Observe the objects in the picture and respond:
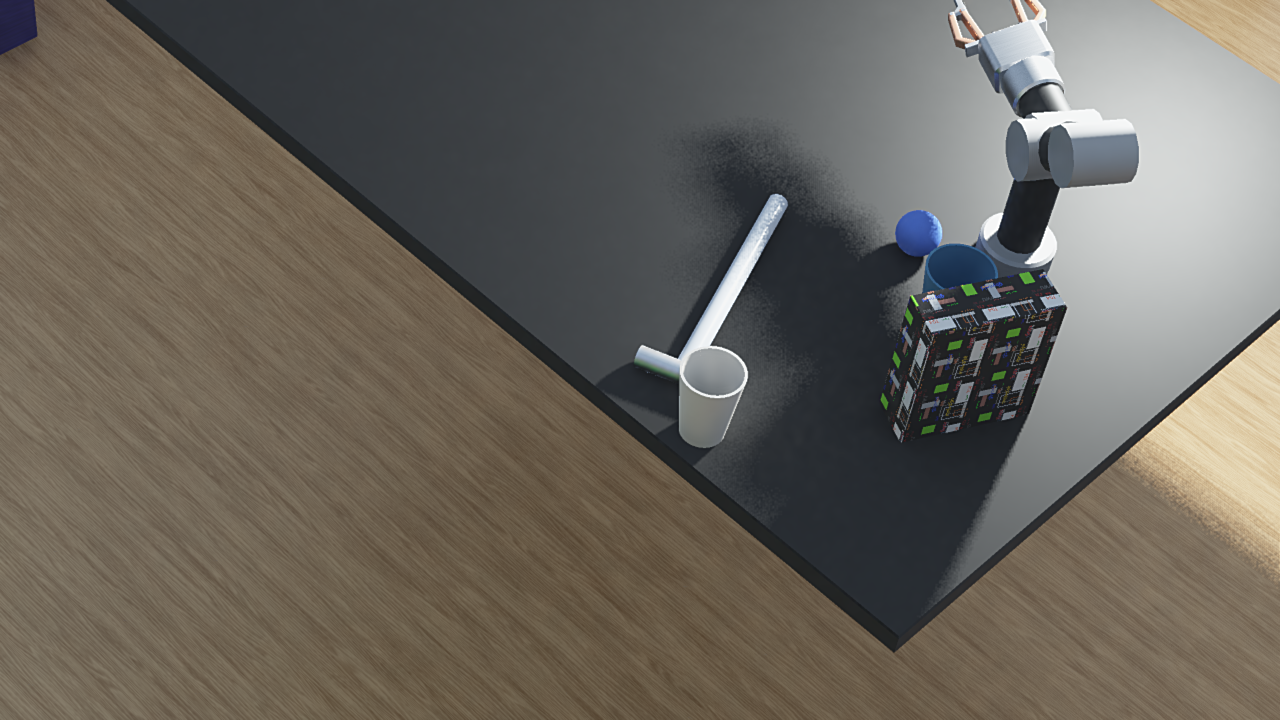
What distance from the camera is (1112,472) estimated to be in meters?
3.937

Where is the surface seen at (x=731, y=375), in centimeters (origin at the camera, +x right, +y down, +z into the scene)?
(10.2, 1.7, 268.8)

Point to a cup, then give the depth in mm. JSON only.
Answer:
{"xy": [709, 394], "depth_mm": 2721}

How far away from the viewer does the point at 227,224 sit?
13.396 feet

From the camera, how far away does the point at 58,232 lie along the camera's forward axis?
4028 millimetres

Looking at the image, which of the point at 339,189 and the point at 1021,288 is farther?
the point at 339,189

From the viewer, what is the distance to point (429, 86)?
10.016 ft

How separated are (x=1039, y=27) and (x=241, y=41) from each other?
100.4 cm

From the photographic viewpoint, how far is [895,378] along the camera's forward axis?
272.5cm

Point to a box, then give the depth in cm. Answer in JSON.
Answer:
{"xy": [971, 354], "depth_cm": 266.2}

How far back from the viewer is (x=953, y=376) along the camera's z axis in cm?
268.2

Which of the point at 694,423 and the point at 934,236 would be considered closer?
the point at 694,423

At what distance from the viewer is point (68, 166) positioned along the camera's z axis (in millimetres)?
4131

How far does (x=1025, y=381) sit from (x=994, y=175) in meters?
0.411

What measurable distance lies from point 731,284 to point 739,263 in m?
0.037

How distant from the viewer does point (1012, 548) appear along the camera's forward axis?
269.1 centimetres

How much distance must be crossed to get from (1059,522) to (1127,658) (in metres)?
0.267

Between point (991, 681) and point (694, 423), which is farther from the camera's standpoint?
point (991, 681)

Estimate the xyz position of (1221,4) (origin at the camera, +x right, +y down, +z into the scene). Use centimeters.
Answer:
(115.5, -70.6, 478.1)
